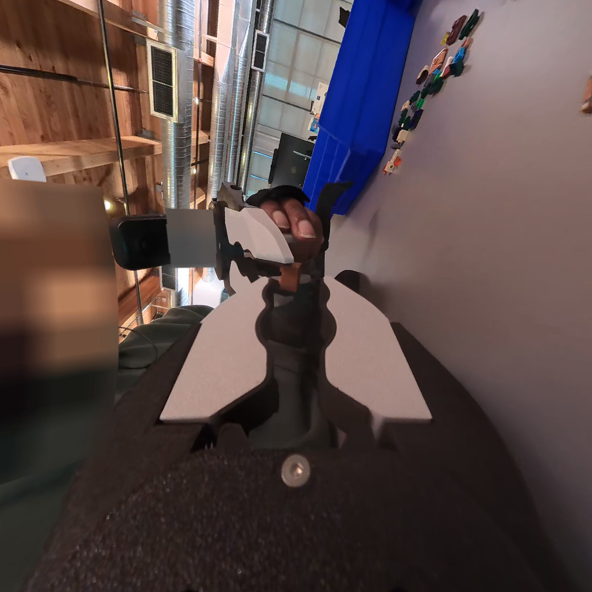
[INFO] camera depth of the spot at pixel (161, 389): 69 mm.
[INFO] the spot at pixel (202, 342) vs the spot at pixel (125, 126) nearer camera: The spot at pixel (202, 342).
[INFO] the spot at pixel (172, 102) distance from lens: 2962 mm.
[INFO] further back: the spot at pixel (525, 355) or the spot at pixel (167, 108): The spot at pixel (167, 108).
[INFO] the spot at pixel (327, 140) depth value: 562 mm.
